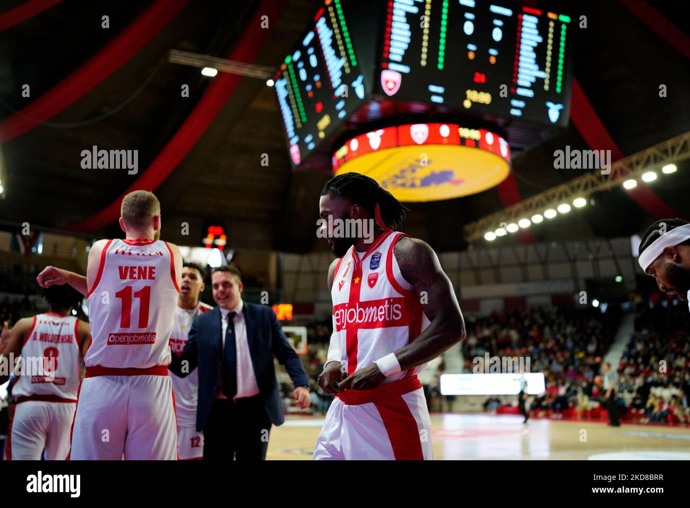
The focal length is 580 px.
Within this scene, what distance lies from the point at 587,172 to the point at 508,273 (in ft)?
32.7

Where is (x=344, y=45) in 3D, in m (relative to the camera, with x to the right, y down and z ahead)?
(0.00, -2.63, 7.28)

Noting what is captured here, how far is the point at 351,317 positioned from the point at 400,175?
24.0ft

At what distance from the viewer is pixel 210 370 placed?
3.92 meters

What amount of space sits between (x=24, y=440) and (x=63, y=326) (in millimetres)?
824

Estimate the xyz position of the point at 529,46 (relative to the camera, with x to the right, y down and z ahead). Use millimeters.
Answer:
(2405, -2709, 7508)

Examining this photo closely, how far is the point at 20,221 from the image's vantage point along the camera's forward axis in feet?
54.5

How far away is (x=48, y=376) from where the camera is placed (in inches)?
165

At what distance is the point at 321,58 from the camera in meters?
7.98

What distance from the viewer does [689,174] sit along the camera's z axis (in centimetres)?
1797

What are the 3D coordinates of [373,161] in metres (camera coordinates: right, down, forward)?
(0.44, -1.42, 8.84)

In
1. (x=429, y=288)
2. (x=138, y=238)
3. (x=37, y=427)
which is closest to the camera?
(x=429, y=288)

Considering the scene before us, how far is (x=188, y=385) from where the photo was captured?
4348 mm

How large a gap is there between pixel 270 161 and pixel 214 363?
15497 mm

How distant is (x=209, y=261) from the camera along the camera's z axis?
22.2m

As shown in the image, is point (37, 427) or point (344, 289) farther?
point (37, 427)

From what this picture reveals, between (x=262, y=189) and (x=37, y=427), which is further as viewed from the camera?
(x=262, y=189)

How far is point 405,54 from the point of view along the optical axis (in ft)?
23.0

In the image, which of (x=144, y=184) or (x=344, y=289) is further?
(x=144, y=184)

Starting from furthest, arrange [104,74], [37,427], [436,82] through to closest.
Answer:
[104,74], [436,82], [37,427]

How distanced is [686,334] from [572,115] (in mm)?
10495

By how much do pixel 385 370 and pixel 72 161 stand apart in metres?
16.3

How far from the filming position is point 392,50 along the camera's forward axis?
6910 millimetres
